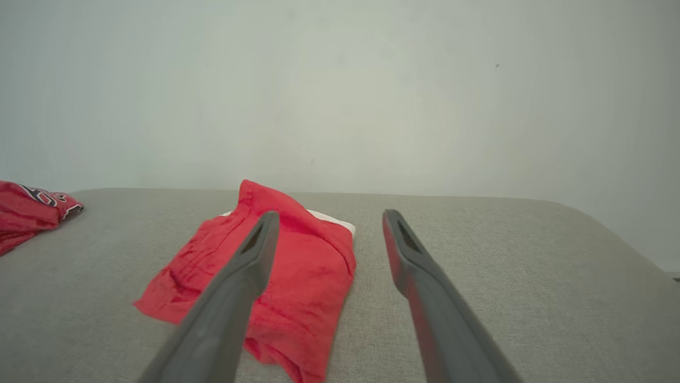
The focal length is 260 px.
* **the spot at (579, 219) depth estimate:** 37.6 centimetres
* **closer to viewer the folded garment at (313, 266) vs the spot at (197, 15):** the folded garment at (313, 266)
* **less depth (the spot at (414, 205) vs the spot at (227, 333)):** the spot at (227, 333)
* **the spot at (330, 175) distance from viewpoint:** 63.1 centimetres
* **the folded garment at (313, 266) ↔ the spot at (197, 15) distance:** 60.4 centimetres
